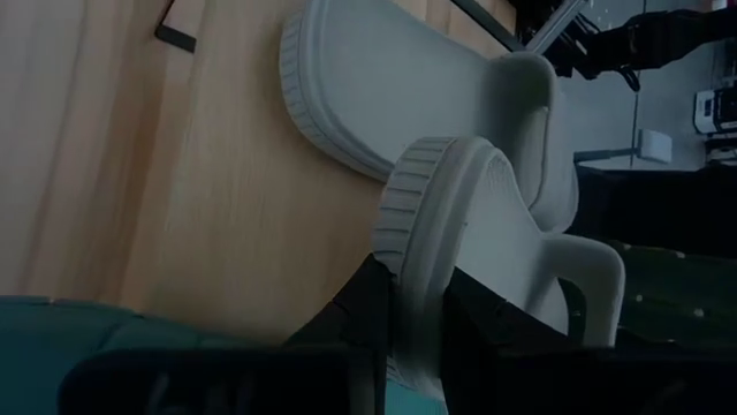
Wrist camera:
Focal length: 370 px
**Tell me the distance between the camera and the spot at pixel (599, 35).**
Approximately 700 mm.

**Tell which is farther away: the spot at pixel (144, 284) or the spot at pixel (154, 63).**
The spot at pixel (154, 63).

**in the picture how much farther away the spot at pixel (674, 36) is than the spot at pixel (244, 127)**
Approximately 465 mm.

